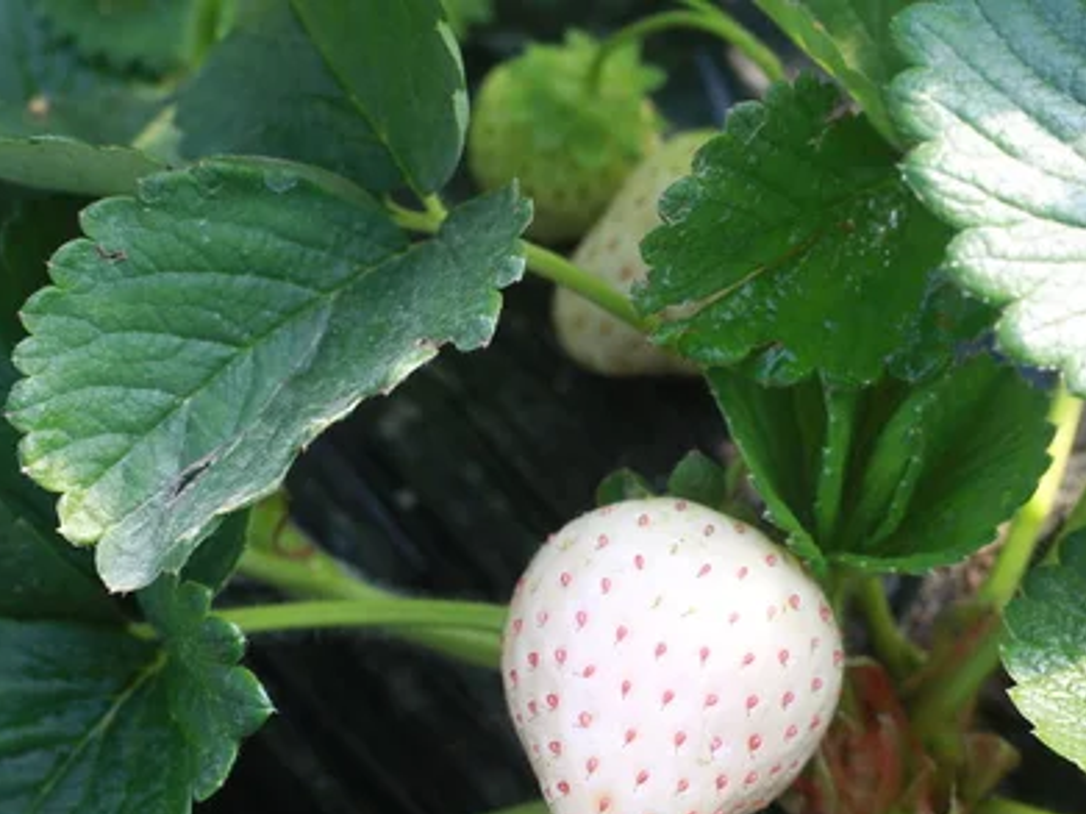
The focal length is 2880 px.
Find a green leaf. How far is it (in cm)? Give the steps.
Location: (231, 345)
Endpoints: (26, 468), (509, 190)
Size in pixels = √((509 − 26)² + (468 − 190)²) = 557 px
True size ≈ 5.9 cm
Depth = focal length × true size / size in pixels = 2880 × 5.9 / 557 = 30.5 cm
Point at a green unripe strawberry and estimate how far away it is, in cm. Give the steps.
Location: (626, 270)
Endpoints: (598, 373), (662, 143)
Size in pixels = √((662 − 598)² + (373 − 143)²) = 239 px
True size ≈ 3.2 cm
Depth = focal length × true size / size in pixels = 2880 × 3.2 / 239 = 38.6 cm
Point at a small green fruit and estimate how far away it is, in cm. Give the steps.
Location: (565, 131)
Endpoints: (520, 187), (629, 48)
Size in pixels = √((629 − 520)² + (187 − 48)²) = 177 px
True size ≈ 2.5 cm
Depth = focal length × true size / size in pixels = 2880 × 2.5 / 177 = 40.7 cm
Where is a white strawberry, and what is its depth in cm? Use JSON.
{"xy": [665, 676], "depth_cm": 29.3}
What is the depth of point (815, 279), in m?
0.311
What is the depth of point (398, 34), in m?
0.313
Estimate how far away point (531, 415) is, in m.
0.396
